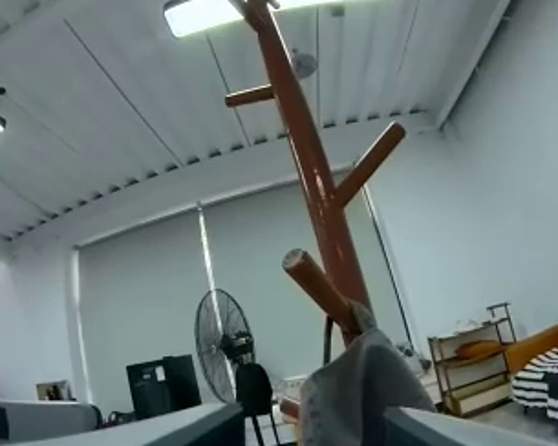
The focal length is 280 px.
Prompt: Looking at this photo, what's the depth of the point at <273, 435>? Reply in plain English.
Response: Somewhere near 1.89 m.

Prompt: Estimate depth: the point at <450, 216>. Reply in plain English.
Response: The camera is 2.30 m from the point at <450, 216>.

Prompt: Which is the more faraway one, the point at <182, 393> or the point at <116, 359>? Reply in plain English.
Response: the point at <116, 359>

